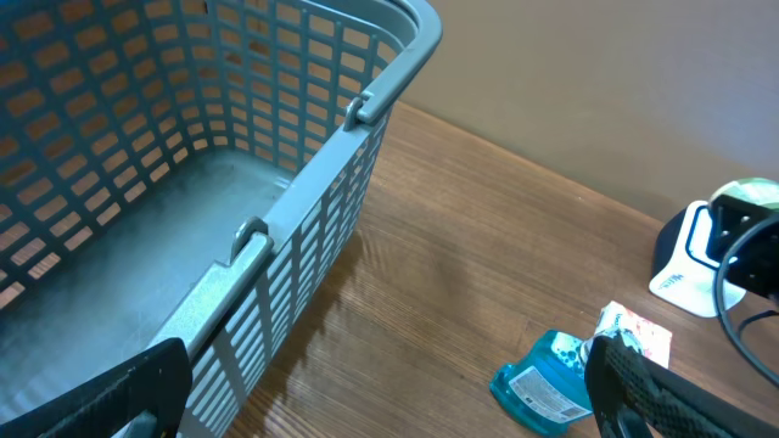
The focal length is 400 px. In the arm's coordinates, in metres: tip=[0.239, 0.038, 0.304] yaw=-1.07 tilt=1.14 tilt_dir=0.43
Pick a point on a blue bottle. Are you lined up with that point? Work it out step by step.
Blue bottle: at (539, 388)
Going straight down, the gripper lands: below the image
Error right in the image: about 0.172 m
Error up in the image: about 0.067 m
Image right, in the arm's axes = (cos(yaw), sin(yaw)) = (cos(-1.07), sin(-1.07)) = (0.480, -0.877)
Image up, in the arm's axes = (-sin(yaw), cos(yaw)) = (0.877, 0.480)
Move = error right * image right + error up * image up = 0.172 * (0.480, -0.877) + 0.067 * (0.877, 0.480) = (0.141, -0.119) m
Target = tip + move = (0.239, 0.038) + (0.141, -0.119) = (0.380, -0.081) m
Distance to move = sqrt(0.141^2 + (-0.119)^2) = 0.185 m
Lined up (within 0.02 m)? 0.185 >= 0.02, so no
